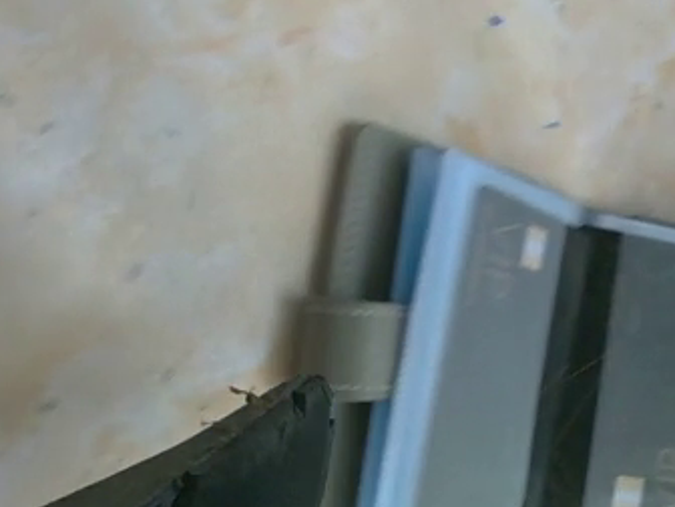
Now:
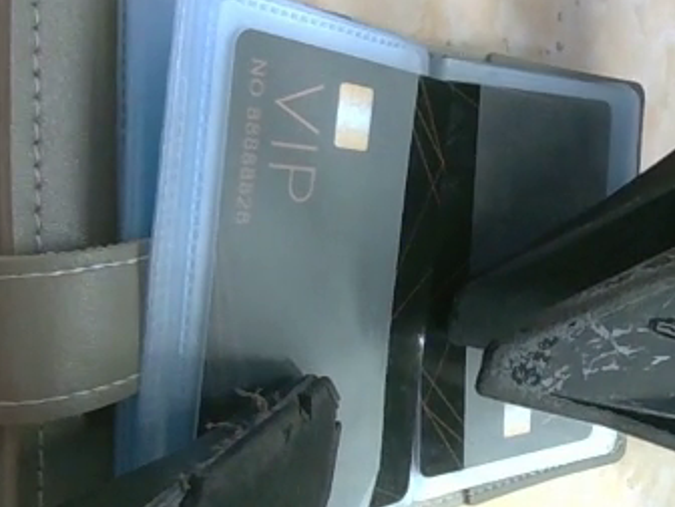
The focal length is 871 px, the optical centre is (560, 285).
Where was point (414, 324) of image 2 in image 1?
[552, 399]
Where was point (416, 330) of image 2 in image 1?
[552, 403]
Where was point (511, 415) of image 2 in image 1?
[621, 496]
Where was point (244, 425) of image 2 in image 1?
on the gripper
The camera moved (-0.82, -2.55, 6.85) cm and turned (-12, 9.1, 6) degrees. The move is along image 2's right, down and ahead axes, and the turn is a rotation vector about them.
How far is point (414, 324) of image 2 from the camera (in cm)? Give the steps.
Same point in image 1: (552, 399)
Lens distortion: small
Without the rotation = (552, 399) rotated by (12, -9.1, -6) degrees = (415, 224)
Disparity in y = 224 - 324 = -100 px
Pixels from centre = 224 - 285 = -61 px
Depth = (focal length * move down - pixels from centre * move ahead) / disparity = (871 * (-2.55) - (-61) * 6.85) / (-100) = (-2221.05 - (-417.85)) / (-100) = -1803.2 / (-100) = 18.0 cm
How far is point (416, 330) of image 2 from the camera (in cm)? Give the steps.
Same point in image 1: (552, 403)
Lens distortion: small
Without the rotation = (552, 403) rotated by (12, -9.1, -6) degrees = (415, 228)
Disparity in y = 228 - 330 = -102 px
Pixels from centre = 228 - 285 = -57 px
Depth = (focal length * move down - pixels from centre * move ahead) / disparity = (871 * (-2.55) - (-57) * 6.85) / (-102) = (-2221.05 - (-390.45)) / (-102) = -1830.6 / (-102) = 17.9 cm
